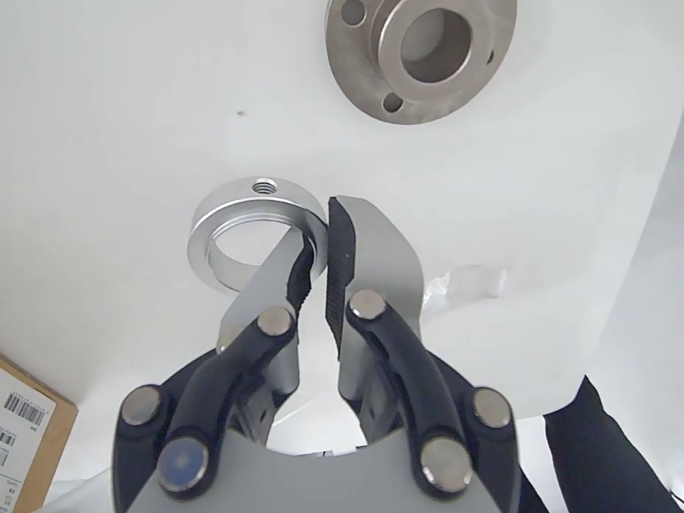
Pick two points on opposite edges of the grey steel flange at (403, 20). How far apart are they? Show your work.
Physical size ~ 5.3 cm
Edge pixels: (326, 20), (515, 20)
Apparent size = 515 - 326 = 189 px
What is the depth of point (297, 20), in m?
0.10
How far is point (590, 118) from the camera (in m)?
0.12
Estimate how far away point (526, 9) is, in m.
0.10
